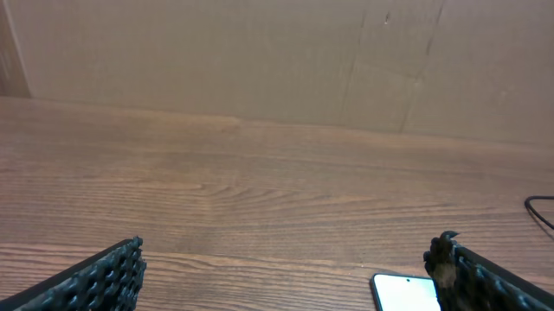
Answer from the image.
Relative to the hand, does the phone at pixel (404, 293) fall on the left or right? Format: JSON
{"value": "right"}

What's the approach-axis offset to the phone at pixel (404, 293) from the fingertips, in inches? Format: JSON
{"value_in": 4.6}

